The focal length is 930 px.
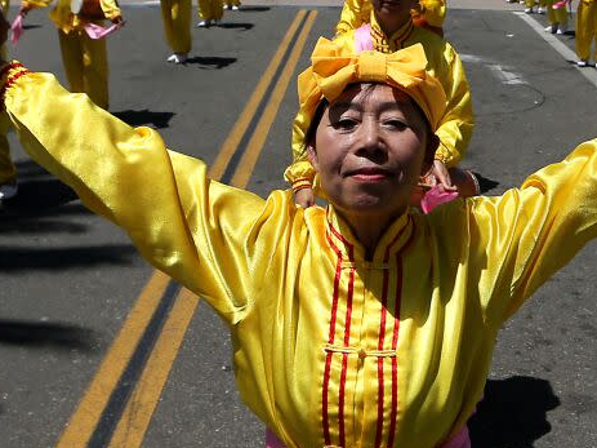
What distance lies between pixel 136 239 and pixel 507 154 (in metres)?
7.07

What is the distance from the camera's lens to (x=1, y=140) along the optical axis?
750 centimetres

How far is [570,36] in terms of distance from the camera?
52.0 feet

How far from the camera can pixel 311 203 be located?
3599mm

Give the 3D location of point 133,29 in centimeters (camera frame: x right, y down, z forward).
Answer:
(-290, -343, 1643)

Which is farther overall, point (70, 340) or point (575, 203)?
point (70, 340)

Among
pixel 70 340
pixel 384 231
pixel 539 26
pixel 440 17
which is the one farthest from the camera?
pixel 539 26

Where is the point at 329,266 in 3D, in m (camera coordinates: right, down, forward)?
(0.07, 0.10, 2.15)

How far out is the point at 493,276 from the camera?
214cm

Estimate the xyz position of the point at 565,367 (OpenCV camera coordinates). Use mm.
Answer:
(1418, 761, 4874)

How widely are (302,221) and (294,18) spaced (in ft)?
52.3

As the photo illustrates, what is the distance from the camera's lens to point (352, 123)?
81.5 inches

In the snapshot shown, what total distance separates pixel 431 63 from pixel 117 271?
2.76 metres

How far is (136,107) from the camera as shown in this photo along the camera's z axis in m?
10.8

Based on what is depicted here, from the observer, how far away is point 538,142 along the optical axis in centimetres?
923

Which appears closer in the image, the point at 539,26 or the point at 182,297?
the point at 182,297

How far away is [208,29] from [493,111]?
7772mm

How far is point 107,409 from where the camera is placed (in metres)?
4.59

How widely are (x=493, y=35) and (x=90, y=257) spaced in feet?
36.8

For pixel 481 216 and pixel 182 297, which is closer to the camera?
pixel 481 216

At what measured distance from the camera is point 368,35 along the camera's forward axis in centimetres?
456

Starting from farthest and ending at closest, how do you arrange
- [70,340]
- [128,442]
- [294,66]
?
[294,66]
[70,340]
[128,442]

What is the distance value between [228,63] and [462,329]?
11.8 m
